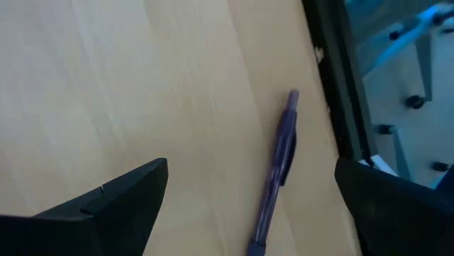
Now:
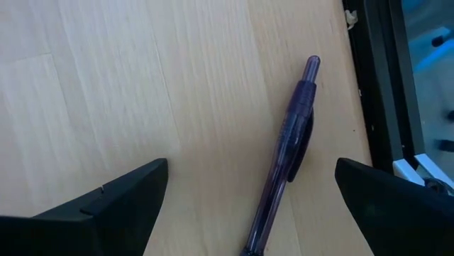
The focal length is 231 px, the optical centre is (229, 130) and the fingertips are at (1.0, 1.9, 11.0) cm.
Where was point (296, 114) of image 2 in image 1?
[283, 134]
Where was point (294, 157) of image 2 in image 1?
[282, 165]
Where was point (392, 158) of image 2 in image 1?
[354, 159]
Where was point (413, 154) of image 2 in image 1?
[369, 156]
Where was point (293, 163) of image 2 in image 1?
[284, 171]
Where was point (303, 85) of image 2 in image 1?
[288, 112]
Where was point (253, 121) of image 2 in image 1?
[247, 132]
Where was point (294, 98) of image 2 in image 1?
[281, 122]
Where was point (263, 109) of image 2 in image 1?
[254, 122]
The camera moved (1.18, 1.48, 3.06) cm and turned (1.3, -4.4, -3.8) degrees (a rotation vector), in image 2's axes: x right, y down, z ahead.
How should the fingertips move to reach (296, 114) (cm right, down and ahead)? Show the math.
Match in image 1: (283, 134)
Lens distortion: small
With the camera's turn undone = (283, 134) rotated by (-1.3, 4.4, 3.8) degrees = (302, 144)
Disparity in y = 144 - 114 = 30 px
Pixels from centre = 144 - 130 = 14 px
Depth = (focal length × move down - pixels from centre × move ahead) / disparity = (231 × 1.48 - 14 × 3.06) / 30 = (341.88 - 42.84) / 30 = 299.04 / 30 = 10.0 cm
Right of the camera = (x - centre x) × depth / focal length = (296 - 229) × 10.0 / 231 = 2.9 cm
Down from the camera = (y - centre y) × depth / focal length = (114 - 130) × 10.0 / 231 = -0.7 cm
From the fingertips = (right, down, depth) - fingertips = (2.9, -0.7, 10.0) - (1.0, 1.9, 11.0) = (1.9, -2.6, -1.0) cm
If I closed now, would that point be between the fingertips? no
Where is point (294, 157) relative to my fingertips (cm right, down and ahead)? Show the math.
Match in image 1: (282, 165)
Lens distortion: small
With the camera's turn undone = (282, 165) rotated by (-1.3, 4.4, 3.8) degrees = (299, 175)
Disparity in y = 175 - 157 = 18 px
Pixels from centre = 175 - 130 = 45 px
Depth = (focal length × move down - pixels from centre × move ahead) / disparity = (231 × 1.48 - 45 × 3.06) / 18 = (341.88 - 137.7) / 18 = 204.18 / 18 = 11.3 cm
Right of the camera = (x - centre x) × depth / focal length = (294 - 229) × 11.3 / 231 = 3.2 cm
Down from the camera = (y - centre y) × depth / focal length = (157 - 130) × 11.3 / 231 = 1.3 cm
From the fingertips = (right, down, depth) - fingertips = (3.2, 1.3, 11.3) - (1.0, 1.9, 11.0) = (2.2, -0.6, 0.3) cm
If I closed now, would that point be between the fingertips? maybe
